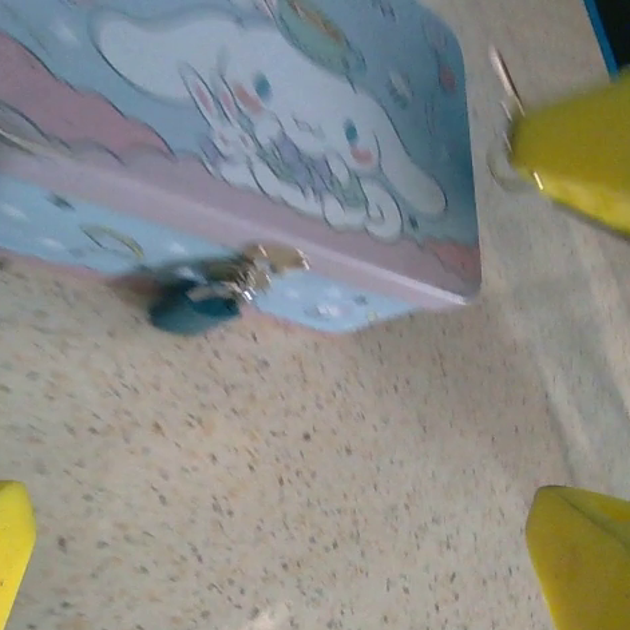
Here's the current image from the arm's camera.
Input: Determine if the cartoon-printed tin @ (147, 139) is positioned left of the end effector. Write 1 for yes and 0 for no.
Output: 1
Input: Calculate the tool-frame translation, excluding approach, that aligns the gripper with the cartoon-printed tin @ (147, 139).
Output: left 3.3 centimeters; up 5.5 centimeters
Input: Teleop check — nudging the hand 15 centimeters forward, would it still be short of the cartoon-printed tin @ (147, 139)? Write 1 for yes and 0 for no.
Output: 0
